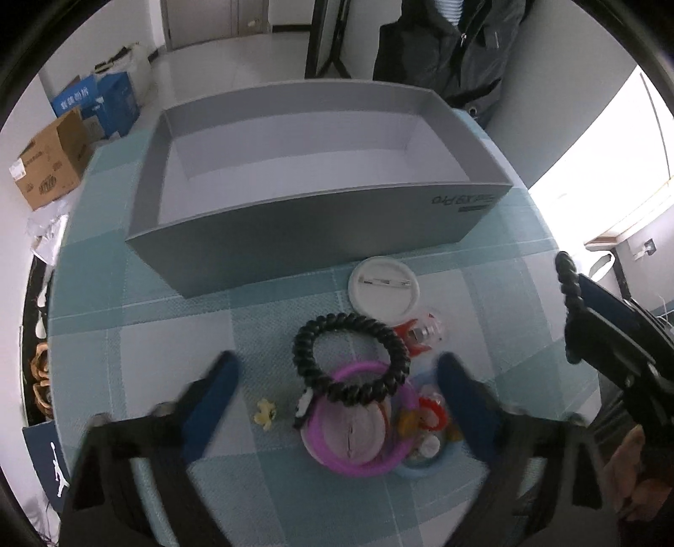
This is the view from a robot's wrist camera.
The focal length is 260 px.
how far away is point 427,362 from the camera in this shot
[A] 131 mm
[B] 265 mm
A
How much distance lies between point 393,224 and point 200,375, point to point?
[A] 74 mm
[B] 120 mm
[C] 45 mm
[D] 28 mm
B
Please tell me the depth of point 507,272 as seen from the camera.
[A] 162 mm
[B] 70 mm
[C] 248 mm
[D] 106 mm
A
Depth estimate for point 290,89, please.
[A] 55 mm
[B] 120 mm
B
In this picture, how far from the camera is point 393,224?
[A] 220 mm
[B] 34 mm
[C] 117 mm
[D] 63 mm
C
